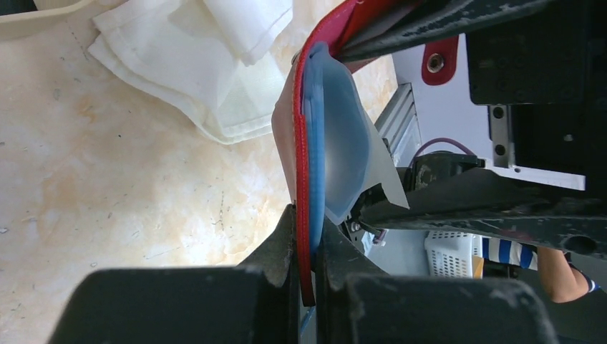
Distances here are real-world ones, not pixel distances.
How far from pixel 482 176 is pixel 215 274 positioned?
5.97 inches

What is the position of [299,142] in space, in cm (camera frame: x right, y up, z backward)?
(-0.3, 0.8, -8.9)

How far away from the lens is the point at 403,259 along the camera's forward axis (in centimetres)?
63.3

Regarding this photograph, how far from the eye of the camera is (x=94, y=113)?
0.577 feet

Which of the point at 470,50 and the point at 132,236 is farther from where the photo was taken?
the point at 132,236

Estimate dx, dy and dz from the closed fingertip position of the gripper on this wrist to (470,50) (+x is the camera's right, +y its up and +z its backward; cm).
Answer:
(7.9, 7.9, -0.1)

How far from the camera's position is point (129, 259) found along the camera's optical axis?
193 millimetres

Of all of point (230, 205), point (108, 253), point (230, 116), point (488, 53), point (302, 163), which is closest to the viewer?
point (302, 163)

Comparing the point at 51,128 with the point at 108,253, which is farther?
the point at 108,253

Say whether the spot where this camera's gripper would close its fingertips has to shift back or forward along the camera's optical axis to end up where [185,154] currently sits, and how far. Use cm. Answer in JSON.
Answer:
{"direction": "forward", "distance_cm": 7.6}

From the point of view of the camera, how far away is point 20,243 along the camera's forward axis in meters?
0.15

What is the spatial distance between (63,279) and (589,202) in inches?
9.72

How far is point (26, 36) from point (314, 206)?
170mm

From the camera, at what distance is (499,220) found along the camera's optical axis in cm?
12.1

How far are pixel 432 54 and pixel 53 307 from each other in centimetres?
22.6

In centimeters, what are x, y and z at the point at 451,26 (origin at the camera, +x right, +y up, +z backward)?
(4.8, 4.9, -10.3)

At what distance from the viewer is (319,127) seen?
0.297 ft

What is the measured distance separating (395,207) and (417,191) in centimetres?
1.9

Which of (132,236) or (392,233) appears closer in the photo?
(132,236)

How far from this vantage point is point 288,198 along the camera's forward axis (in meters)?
0.33

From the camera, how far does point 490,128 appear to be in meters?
0.16

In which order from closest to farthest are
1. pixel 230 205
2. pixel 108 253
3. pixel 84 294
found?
pixel 84 294 → pixel 108 253 → pixel 230 205

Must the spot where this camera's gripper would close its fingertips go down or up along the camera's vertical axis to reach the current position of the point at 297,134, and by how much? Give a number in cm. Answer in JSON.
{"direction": "up", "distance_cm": 3.0}

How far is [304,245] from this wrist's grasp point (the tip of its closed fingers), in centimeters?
5.9

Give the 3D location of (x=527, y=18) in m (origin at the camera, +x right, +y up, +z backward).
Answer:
(0.090, 0.063, -0.126)

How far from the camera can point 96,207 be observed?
17.7cm

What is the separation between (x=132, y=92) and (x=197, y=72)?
0.141 feet
